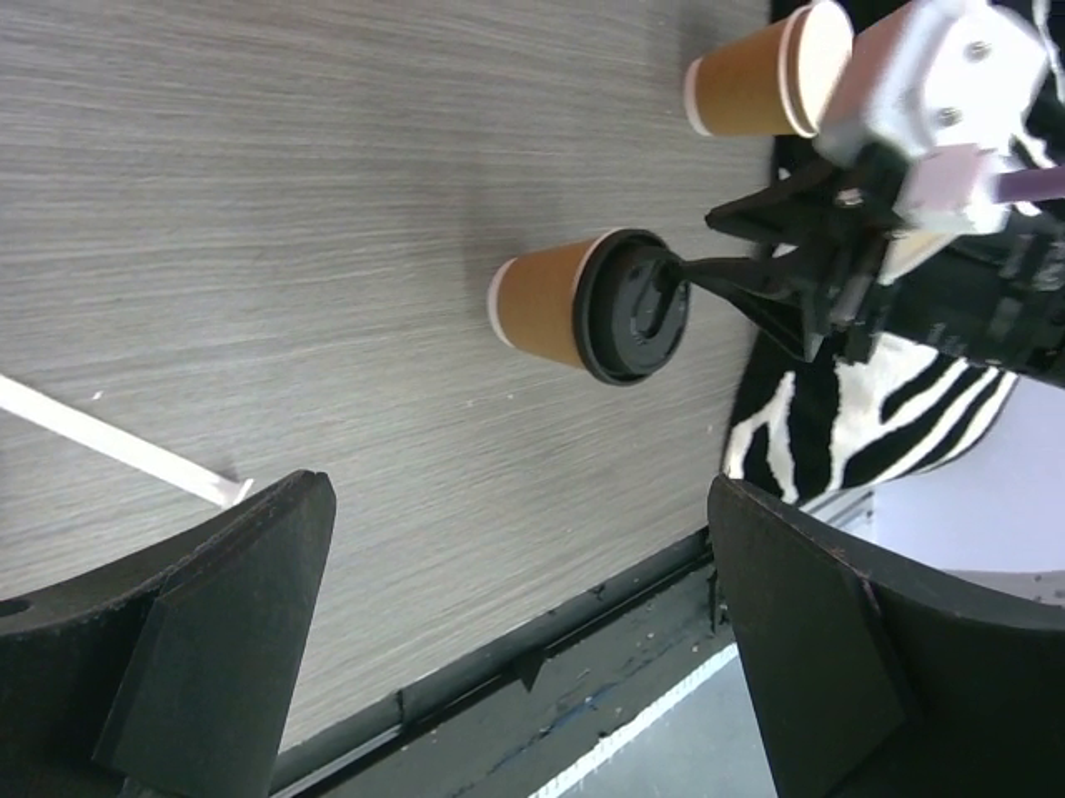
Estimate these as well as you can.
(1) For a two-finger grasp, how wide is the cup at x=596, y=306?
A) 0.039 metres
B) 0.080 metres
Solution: B)
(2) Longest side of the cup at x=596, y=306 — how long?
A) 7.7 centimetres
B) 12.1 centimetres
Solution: B)
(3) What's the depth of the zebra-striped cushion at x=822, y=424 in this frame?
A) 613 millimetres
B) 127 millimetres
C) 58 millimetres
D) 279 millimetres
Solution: A)
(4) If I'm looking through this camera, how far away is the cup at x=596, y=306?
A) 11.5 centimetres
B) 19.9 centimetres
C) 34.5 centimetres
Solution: C)
